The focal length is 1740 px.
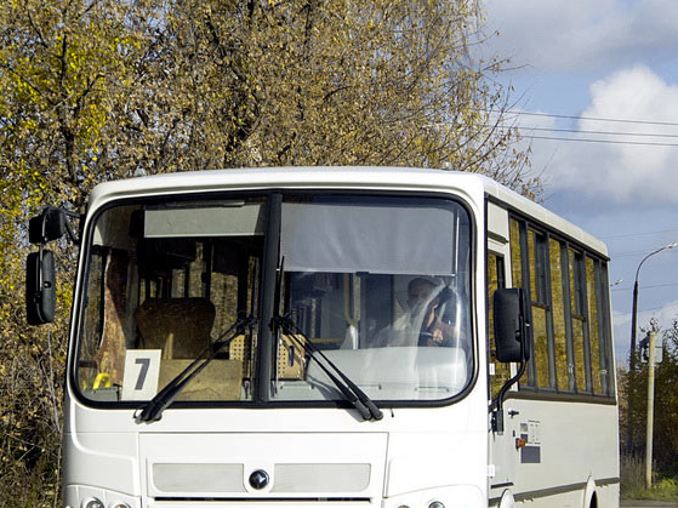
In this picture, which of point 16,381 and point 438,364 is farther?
point 16,381

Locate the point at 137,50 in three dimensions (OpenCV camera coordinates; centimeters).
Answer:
(-245, -248, 2130)

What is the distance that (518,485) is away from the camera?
11617mm

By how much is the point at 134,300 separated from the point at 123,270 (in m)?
0.24

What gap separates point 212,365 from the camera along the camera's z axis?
10.9 m

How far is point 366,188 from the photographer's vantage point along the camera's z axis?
1115 cm

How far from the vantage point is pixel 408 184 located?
11151mm

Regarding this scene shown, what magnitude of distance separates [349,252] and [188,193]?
119cm

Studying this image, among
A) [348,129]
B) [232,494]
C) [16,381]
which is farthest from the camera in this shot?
[348,129]

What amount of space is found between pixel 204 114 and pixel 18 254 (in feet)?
9.55

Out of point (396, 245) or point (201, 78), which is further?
point (201, 78)

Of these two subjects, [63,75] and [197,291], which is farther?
[63,75]

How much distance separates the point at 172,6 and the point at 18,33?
8.13ft

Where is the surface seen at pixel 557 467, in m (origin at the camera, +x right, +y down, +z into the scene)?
(1.66, 1.62, 13.17)

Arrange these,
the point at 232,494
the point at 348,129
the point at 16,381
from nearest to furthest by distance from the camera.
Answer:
the point at 232,494 < the point at 16,381 < the point at 348,129

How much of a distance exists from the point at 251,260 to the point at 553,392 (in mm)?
3069

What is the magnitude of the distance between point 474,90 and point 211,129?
6.58 meters

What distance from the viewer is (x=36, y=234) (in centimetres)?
1112

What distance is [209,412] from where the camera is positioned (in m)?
10.7

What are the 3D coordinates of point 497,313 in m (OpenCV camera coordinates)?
(0.98, 0.37, 10.74)

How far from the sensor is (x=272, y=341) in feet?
35.6

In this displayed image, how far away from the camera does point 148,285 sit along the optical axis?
11379 millimetres

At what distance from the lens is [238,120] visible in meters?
22.5
